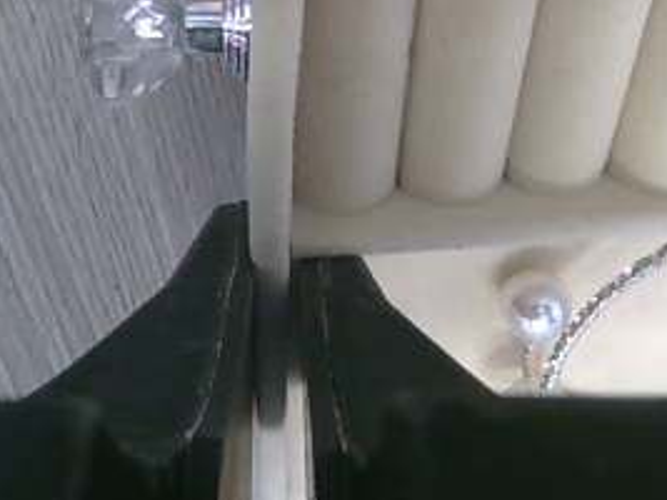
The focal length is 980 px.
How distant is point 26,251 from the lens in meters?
0.22

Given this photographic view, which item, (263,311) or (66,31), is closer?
(263,311)

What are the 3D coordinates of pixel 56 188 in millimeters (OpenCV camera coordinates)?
(-61, -13, 212)

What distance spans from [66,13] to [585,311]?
112mm

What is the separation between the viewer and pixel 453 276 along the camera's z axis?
0.17 m

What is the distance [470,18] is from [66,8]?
0.343 feet

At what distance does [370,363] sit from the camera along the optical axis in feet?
0.29

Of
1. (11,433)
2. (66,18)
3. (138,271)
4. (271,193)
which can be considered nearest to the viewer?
(11,433)

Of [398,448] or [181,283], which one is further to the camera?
[181,283]

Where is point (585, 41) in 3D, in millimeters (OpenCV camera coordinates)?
(29, -24, 113)

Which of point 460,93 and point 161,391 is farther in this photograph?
point 460,93

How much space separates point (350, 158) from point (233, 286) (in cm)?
2.3

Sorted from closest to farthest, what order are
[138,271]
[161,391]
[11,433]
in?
1. [11,433]
2. [161,391]
3. [138,271]

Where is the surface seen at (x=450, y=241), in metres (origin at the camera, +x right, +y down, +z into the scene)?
(0.015, -0.001, 0.131)

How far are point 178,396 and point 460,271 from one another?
8.9cm

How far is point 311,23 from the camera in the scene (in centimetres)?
10.8

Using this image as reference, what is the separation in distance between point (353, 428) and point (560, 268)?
0.10 metres

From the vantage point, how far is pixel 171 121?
0.690 ft

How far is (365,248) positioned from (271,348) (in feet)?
0.06

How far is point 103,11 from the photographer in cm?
12.1

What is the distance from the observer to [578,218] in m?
0.13

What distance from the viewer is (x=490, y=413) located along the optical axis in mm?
36

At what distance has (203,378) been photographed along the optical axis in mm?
86
